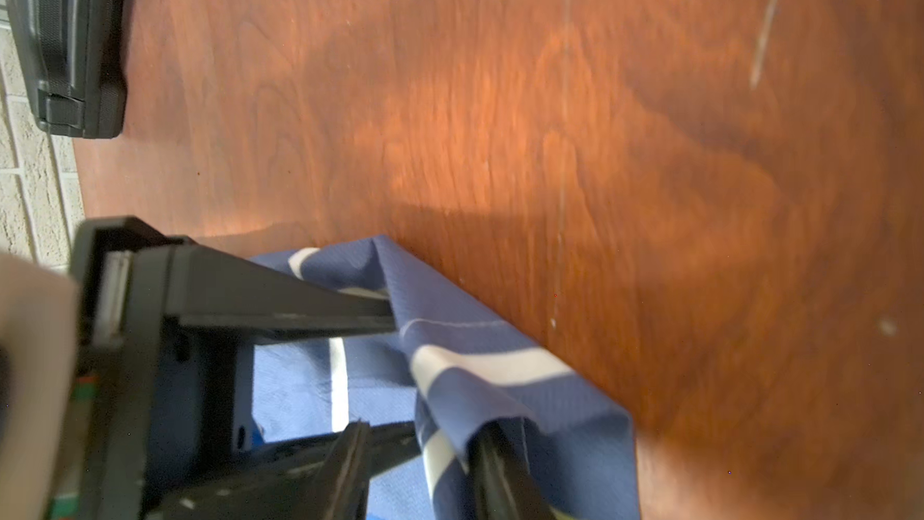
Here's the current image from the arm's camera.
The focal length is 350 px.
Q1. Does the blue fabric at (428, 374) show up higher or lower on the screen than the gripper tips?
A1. higher

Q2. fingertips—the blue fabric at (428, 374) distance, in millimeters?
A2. 19 millimeters

